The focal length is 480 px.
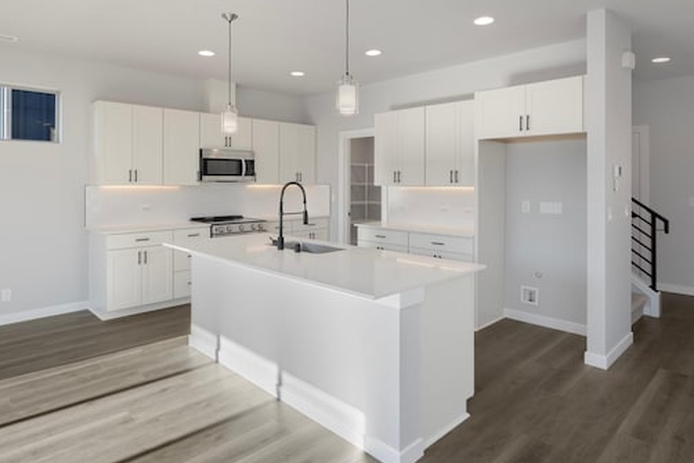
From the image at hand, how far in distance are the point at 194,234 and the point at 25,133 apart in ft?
6.44

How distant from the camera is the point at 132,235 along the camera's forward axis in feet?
16.4

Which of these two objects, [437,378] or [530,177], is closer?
[437,378]

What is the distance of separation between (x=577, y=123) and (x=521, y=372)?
2.02 metres

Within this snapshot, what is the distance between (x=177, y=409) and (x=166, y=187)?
11.4ft

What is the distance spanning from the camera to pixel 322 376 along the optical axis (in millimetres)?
2881

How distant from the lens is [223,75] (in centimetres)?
587

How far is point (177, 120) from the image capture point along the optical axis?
5.58m

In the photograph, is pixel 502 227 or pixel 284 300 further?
pixel 502 227

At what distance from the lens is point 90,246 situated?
5.24 metres

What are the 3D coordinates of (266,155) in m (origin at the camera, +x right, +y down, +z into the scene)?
(-1.10, -1.04, 6.50)

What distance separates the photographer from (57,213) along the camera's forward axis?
5.04 metres

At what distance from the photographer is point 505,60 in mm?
4852

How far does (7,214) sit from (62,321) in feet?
3.93

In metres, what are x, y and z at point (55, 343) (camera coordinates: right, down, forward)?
(-2.60, 1.00, 4.23)

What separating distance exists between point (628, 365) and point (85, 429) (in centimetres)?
387

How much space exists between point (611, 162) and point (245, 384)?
10.7 feet

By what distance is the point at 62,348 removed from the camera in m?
4.10

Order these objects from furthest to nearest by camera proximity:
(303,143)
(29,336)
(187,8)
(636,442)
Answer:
(303,143)
(29,336)
(187,8)
(636,442)

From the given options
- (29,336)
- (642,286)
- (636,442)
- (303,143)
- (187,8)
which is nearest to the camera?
(636,442)

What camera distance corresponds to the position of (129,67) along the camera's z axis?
17.9 feet

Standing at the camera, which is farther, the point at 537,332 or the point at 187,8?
the point at 537,332

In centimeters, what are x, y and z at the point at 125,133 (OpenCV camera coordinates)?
(-240, -106, 513)
